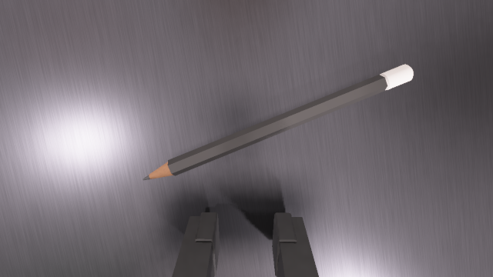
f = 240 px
Please determine how far apart the point at (33, 25) and the pencil at (283, 122) are. In centimeters, please.
Answer: 12.9
How far does the camera sit from the pencil at (283, 122), in centimeters?
Answer: 11.8
Estimate the distance between the camera and the point at (417, 208). In centimeters, please.
Answer: 13.3
What depth does the camera see the point at (476, 200) at, in centimeters?
Answer: 13.4
From the viewpoint of this shot, is the point at (89, 182) under 16 centimeters away?
Answer: Yep
Would you say the point at (321, 186) lies more than 6 centimeters from where the camera is?
Answer: Yep
In this picture, how far from the camera is the point at (100, 164), in centimeters?
Answer: 12.4
Distance of the point at (100, 164) relative to the point at (476, 200), in centimeters?
Answer: 20.2
